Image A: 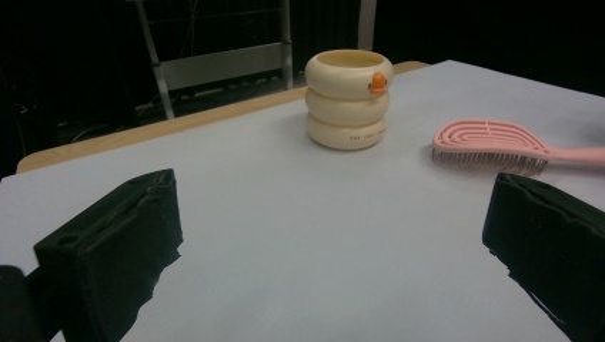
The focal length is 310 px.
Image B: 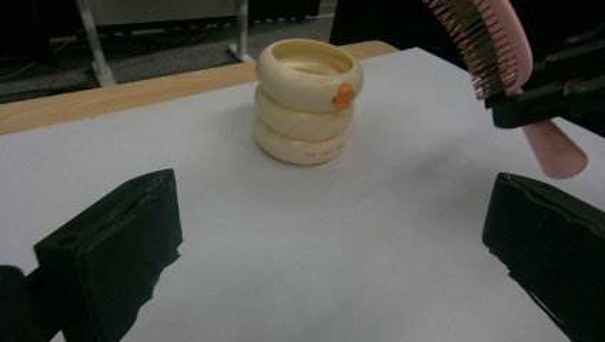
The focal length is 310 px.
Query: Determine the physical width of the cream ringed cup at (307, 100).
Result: Roughly 95 millimeters.
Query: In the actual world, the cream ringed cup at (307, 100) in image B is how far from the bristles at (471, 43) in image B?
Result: About 128 millimeters apart.
